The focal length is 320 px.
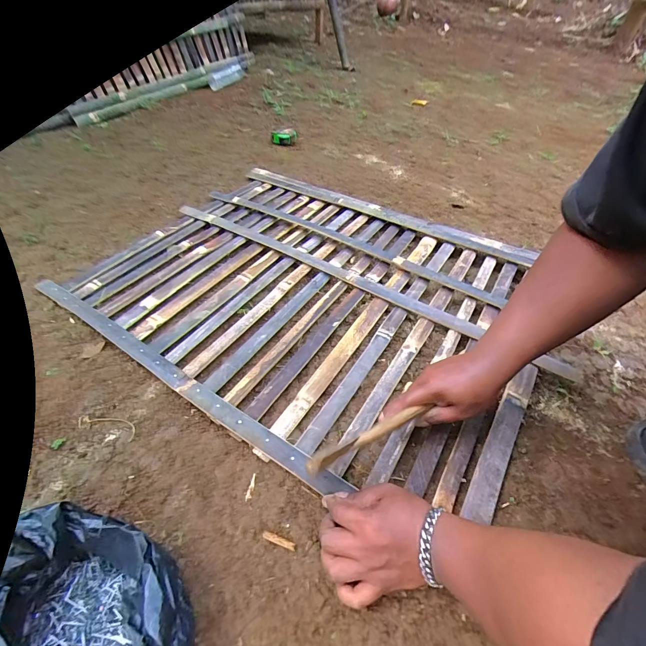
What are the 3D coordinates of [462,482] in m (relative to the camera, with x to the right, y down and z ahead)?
(0.186, 0.213, 0.430)

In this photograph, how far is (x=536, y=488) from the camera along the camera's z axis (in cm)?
42.9

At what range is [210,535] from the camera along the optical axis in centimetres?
38.3

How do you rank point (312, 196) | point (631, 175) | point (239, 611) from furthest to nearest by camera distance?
point (312, 196) > point (239, 611) > point (631, 175)

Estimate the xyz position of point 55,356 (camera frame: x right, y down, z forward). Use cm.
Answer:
(-46.1, 5.8, 55.6)

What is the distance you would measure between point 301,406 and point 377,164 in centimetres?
88.4

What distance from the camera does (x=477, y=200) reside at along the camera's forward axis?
92.2 cm

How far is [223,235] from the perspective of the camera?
773 millimetres

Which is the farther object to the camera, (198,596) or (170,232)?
(170,232)

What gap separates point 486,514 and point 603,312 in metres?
0.27

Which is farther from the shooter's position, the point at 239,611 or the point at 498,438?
the point at 498,438

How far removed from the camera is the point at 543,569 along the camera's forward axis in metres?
0.20

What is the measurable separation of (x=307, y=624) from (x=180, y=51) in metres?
2.56

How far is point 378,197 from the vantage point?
92.1 centimetres

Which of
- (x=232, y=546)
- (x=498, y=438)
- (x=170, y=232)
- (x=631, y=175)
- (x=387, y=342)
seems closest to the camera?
(x=631, y=175)

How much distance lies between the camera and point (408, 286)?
25.68 inches

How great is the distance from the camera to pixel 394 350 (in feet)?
1.85

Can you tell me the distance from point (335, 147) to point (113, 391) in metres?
1.05

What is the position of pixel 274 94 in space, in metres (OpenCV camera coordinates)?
(-0.256, -1.213, 1.719)

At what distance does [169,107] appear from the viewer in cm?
158.7

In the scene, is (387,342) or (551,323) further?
(387,342)

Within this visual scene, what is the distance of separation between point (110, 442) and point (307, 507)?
0.29 m

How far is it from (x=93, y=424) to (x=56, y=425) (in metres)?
0.05
